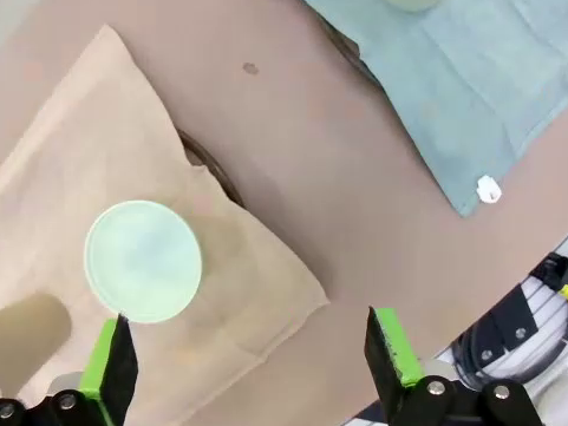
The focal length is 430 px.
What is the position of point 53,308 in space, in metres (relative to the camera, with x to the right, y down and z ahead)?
(-0.253, 0.106, 0.417)

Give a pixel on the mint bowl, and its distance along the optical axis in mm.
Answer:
(143, 261), 374 mm

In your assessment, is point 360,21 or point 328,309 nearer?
point 360,21

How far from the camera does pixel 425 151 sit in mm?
390

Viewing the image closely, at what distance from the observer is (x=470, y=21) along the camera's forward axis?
38.3 centimetres

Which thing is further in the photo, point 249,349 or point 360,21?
point 249,349

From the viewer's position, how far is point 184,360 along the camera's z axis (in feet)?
1.40

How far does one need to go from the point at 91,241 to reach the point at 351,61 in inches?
11.91

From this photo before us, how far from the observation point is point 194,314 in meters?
0.42

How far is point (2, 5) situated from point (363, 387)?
1626 mm

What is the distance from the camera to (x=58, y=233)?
1.375 ft

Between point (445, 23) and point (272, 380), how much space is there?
419 millimetres

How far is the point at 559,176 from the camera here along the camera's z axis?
406 millimetres

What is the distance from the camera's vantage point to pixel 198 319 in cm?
42.2

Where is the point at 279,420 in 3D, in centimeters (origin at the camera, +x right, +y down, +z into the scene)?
(-0.5, 23.7, 45.0)

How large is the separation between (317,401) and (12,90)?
1.626 ft

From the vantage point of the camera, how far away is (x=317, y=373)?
0.44 metres
